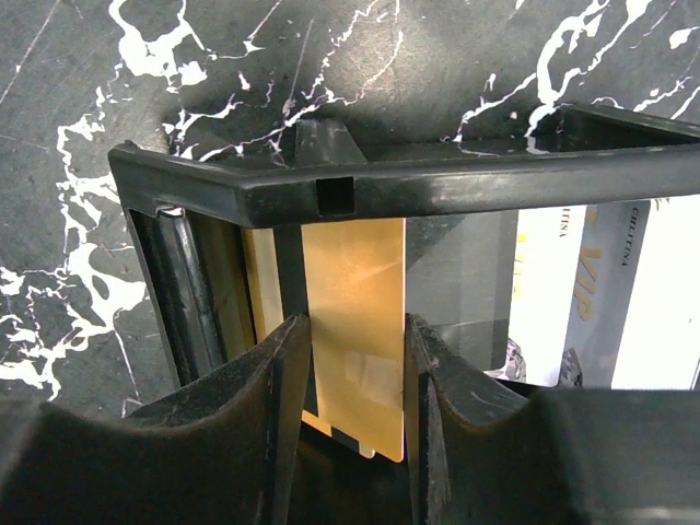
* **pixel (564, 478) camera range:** 3.2 centimetres
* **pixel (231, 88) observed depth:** 15.1 centimetres
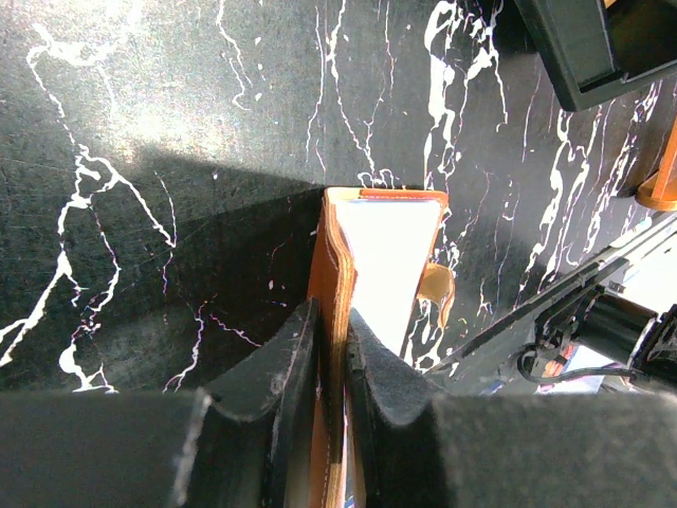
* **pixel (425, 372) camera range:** 30.4 centimetres
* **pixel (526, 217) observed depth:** 31.7 centimetres
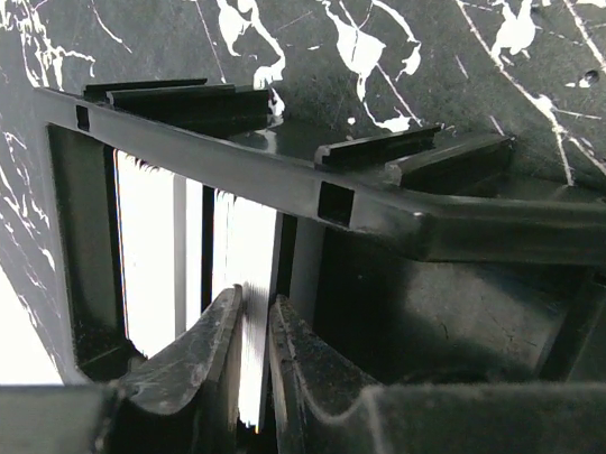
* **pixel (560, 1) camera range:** 12.7 centimetres
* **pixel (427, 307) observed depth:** 16.8 centimetres
